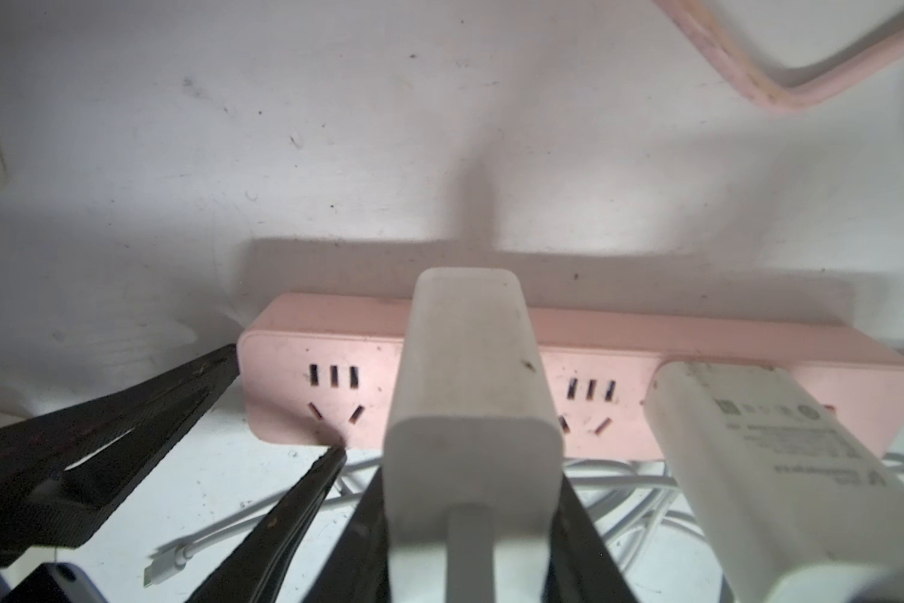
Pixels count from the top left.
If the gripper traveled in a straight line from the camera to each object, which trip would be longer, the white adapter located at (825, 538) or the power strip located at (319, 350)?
The power strip
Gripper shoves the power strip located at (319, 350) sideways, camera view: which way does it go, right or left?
Left
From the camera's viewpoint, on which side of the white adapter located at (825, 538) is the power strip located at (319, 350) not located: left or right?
Right
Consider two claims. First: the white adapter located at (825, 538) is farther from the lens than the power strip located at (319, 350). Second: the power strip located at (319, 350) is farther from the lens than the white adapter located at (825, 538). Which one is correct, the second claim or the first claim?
The second claim
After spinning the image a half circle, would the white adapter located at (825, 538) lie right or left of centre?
Left
